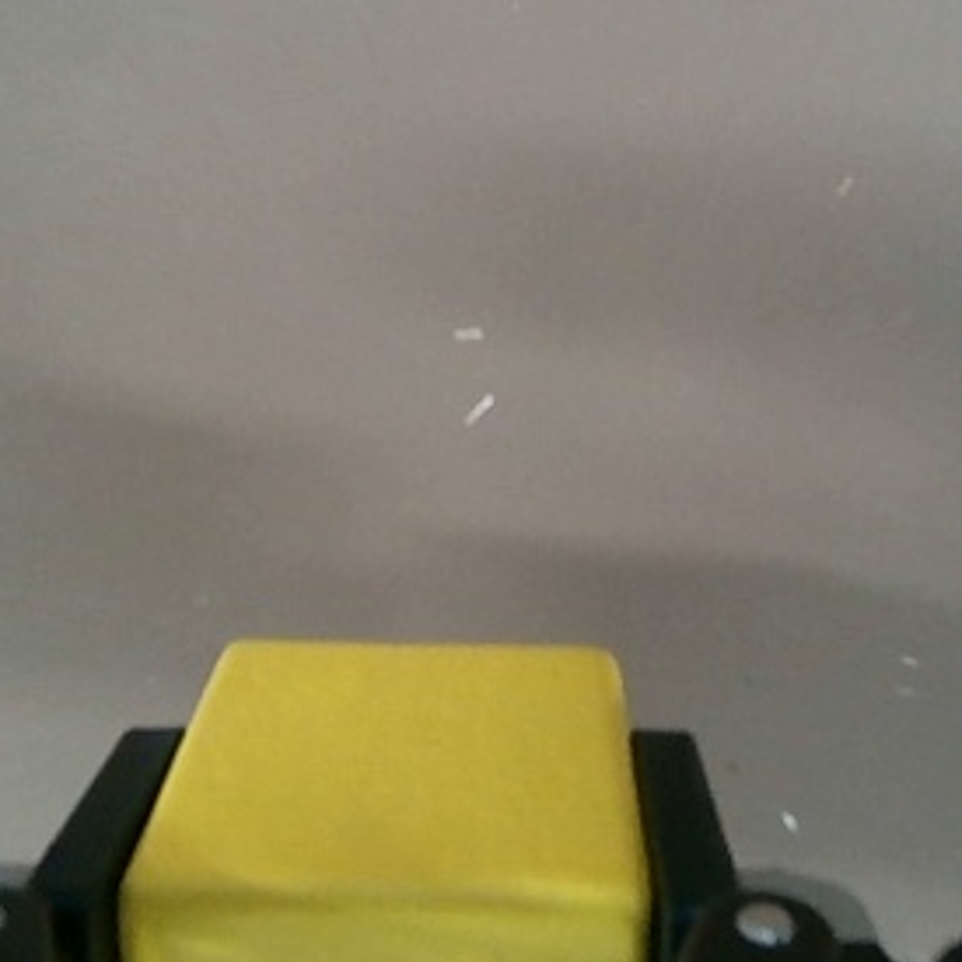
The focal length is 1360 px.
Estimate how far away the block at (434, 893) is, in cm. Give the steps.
Real size ≈ 4.9 cm
Edges: (120, 893), (648, 893)
Size in pixels = 648 - 120 = 528 px
Depth = focal length · real size / size in pixels = 1360 · 4.9 / 528 = 12.6 cm
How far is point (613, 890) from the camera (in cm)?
12.5
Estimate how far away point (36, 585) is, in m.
0.251
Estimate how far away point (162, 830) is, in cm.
13.1
